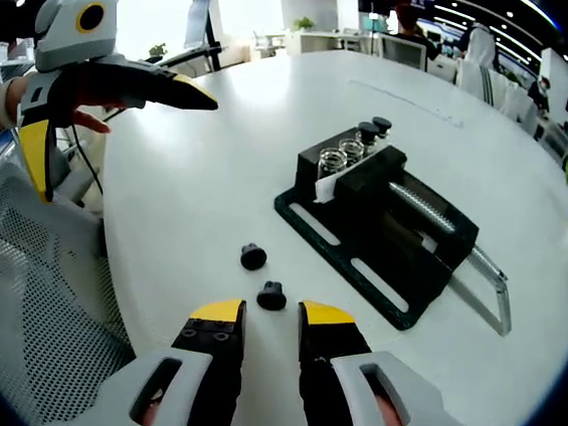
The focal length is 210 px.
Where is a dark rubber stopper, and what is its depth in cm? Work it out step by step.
Location: (270, 298)
Endpoints: (257, 295), (284, 295)
Span in the image = 284 - 257 = 27 px
Actual span ≈ 1.6 cm
Depth = focal length · actual span / span in the image = 210 · 1.6 / 27 = 12.4 cm
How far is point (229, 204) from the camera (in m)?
0.20
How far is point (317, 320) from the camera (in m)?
0.08
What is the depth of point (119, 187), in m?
0.24
